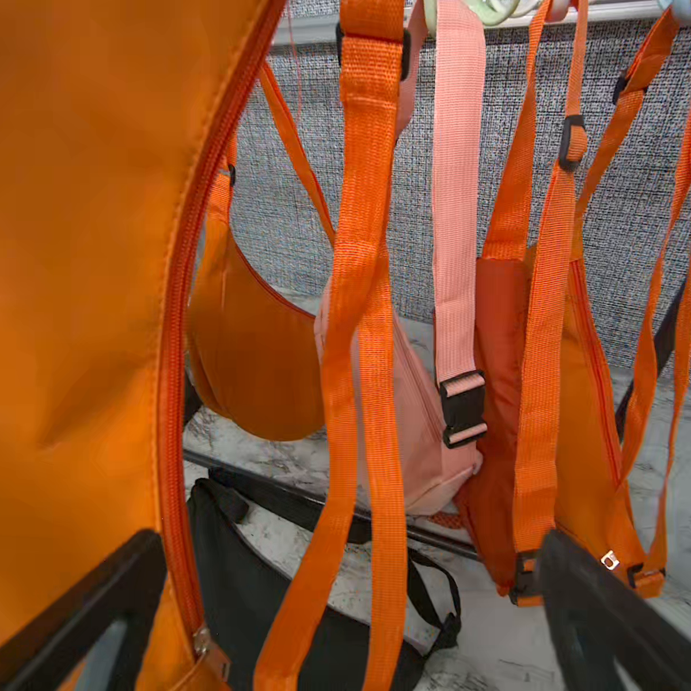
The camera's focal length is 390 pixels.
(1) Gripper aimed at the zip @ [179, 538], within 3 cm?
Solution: No
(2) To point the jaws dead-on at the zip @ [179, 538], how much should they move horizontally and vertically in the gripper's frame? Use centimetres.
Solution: Left by 5.9 cm, down by 2.7 cm
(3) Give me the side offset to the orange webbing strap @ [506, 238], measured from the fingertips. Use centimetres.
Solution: Right by 12.9 cm
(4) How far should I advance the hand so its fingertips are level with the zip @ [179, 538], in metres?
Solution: 0.025 m
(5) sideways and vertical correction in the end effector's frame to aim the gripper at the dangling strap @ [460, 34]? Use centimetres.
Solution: Right by 6.6 cm, up by 13.8 cm
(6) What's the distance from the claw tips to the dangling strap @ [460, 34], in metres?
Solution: 0.281 m
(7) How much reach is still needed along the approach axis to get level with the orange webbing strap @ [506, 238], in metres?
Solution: 0.269 m
